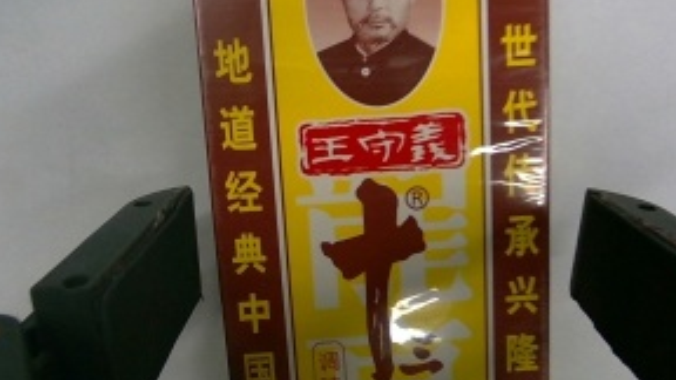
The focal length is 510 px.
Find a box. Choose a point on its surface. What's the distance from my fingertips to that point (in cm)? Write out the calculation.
Where the fingertips would meet: at (381, 221), depth ~ 11.4 cm
Box: at (374, 5), depth ~ 8.4 cm
Ahead = object depth - fingertip depth = 8.4 - 11.4 = -3.0 cm
Right of the fingertips ~ -0.4 cm
Down from the fingertips ~ -3.8 cm
Distance = sqrt(ahead**2 + right**2 + down**2) = sqrt((-3.0)**2 + (-0.4)**2 + (-3.8)**2) = 4.9 cm
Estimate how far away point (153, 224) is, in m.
0.08
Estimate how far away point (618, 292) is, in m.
0.08
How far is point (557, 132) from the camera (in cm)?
11.4
